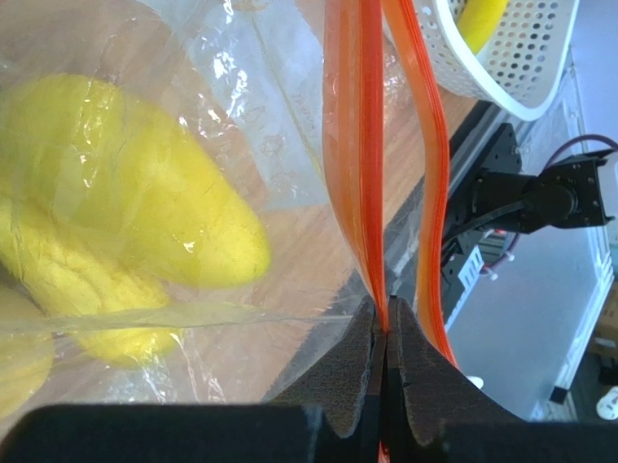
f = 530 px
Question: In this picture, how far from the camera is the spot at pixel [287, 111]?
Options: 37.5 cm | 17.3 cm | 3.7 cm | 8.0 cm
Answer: 37.5 cm

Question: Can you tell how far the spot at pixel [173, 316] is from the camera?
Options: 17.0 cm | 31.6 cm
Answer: 31.6 cm

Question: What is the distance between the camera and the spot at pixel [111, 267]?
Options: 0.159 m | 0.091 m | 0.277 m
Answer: 0.277 m

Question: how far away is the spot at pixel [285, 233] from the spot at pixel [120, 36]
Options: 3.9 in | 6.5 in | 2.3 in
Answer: 6.5 in

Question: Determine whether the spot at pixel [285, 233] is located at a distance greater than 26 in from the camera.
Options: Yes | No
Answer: No

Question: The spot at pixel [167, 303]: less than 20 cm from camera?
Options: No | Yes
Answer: No

